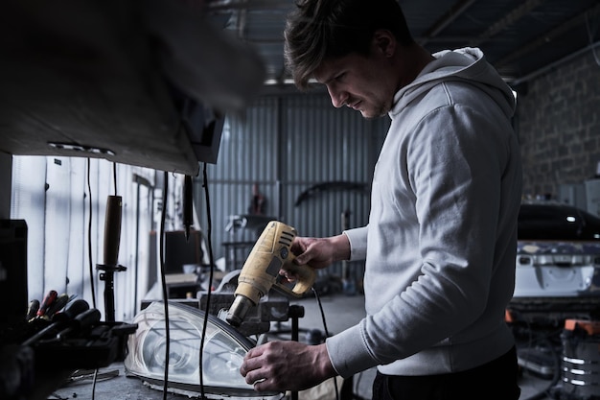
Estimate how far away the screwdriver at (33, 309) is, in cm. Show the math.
Edge pixels: (36, 299), (29, 321)
Real size across the line of sight ≈ 5.6 cm
Size in pixels = √((36 - 29)² + (321 - 299)²) = 23 px
Focal length ≈ 520 px
Depth = focal length × real size / size in pixels = 520 × 5.6 / 23 = 126.6 cm
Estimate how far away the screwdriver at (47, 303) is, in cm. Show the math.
Edge pixels: (55, 290), (38, 316)
Real size across the line of sight ≈ 7.6 cm
Size in pixels = √((55 - 38)² + (316 - 290)²) = 31 px
Depth = focal length × real size / size in pixels = 520 × 7.6 / 31 = 127.5 cm
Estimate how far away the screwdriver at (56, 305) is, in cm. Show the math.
Edge pixels: (67, 295), (47, 316)
Real size across the line of sight ≈ 7.1 cm
Size in pixels = √((67 - 47)² + (316 - 295)²) = 29 px
Depth = focal length × real size / size in pixels = 520 × 7.1 / 29 = 127.3 cm
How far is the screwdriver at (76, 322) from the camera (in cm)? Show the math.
Edge pixels: (56, 338), (99, 311)
Real size across the line of sight ≈ 7.4 cm
Size in pixels = √((99 - 56)² + (338 - 311)²) = 51 px
Depth = focal length × real size / size in pixels = 520 × 7.4 / 51 = 75.5 cm
